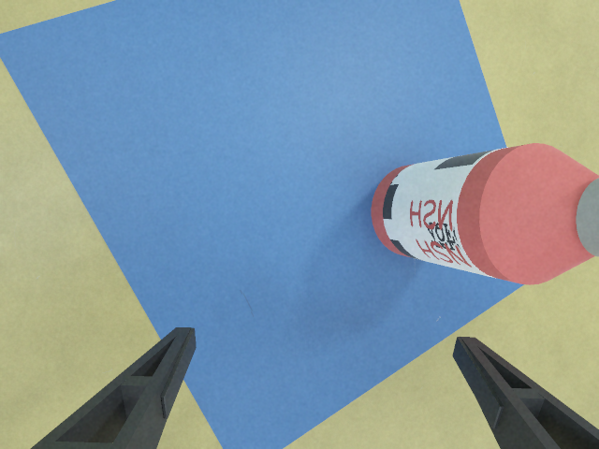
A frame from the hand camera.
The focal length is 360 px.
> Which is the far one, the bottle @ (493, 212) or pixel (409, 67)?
pixel (409, 67)
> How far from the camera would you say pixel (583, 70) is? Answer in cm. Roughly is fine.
about 29 cm
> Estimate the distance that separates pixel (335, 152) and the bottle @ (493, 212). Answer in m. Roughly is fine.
about 0.11 m
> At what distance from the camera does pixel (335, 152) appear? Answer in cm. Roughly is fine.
about 23 cm
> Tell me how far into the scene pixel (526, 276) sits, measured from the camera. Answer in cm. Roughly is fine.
about 15 cm
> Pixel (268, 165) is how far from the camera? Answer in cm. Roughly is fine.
about 21 cm
